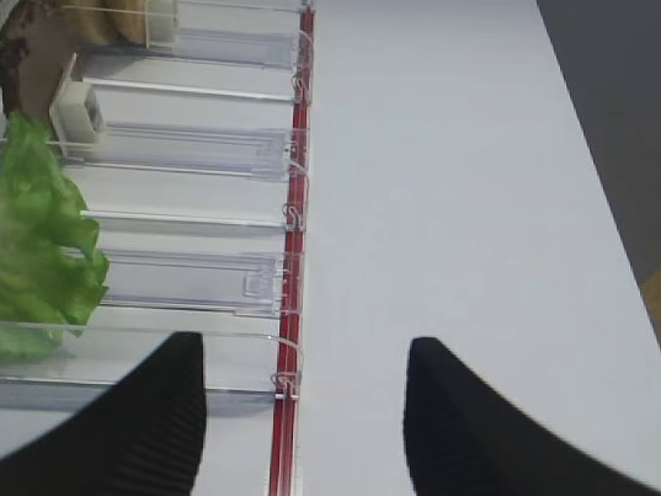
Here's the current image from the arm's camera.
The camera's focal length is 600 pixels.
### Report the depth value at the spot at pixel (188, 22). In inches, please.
18.6 in

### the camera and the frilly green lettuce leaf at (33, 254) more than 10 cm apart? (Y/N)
Y

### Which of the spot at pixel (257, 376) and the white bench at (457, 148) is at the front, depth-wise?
the spot at pixel (257, 376)

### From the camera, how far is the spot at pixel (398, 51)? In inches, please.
18.8 in

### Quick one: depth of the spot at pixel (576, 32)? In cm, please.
60.8 cm

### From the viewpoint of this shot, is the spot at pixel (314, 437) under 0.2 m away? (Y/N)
N

